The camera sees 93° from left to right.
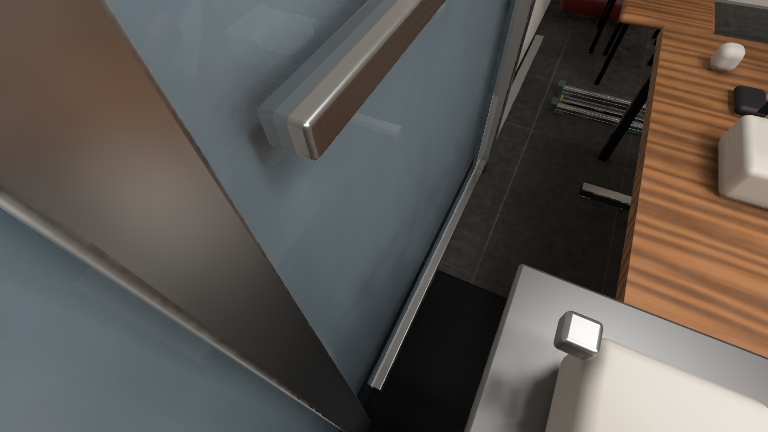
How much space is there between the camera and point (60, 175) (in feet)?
0.492

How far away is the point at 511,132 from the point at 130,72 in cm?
235.4

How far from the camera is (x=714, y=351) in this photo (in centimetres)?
77.9

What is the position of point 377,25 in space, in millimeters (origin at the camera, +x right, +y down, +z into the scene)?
(-7, -211, 406)

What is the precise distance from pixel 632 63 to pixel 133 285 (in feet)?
10.826

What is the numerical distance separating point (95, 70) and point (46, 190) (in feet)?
0.171

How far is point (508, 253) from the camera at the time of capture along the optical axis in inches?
71.07

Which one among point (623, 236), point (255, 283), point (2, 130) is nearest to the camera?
point (2, 130)

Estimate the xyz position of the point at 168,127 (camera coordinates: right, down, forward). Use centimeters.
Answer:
(-11.0, -4.5, 18.6)

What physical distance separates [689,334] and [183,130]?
1030mm

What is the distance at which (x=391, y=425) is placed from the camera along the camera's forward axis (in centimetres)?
135.4

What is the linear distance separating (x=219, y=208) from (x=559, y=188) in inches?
82.07

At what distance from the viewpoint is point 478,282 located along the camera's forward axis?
1.725 metres

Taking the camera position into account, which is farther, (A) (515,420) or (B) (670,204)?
(B) (670,204)

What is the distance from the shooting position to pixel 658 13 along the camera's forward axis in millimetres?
2106

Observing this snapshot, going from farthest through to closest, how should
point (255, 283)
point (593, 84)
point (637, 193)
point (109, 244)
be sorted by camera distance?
point (593, 84) > point (637, 193) > point (255, 283) > point (109, 244)

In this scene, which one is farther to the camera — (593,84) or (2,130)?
(593,84)

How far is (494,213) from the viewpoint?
194.4 centimetres

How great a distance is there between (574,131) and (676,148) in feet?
3.892

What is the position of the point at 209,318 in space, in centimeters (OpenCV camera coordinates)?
(-12.9, 7.6, 27.2)

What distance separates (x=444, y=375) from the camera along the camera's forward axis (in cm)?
144.4

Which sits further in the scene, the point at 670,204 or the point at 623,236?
the point at 623,236

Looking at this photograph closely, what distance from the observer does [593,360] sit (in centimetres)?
61.9
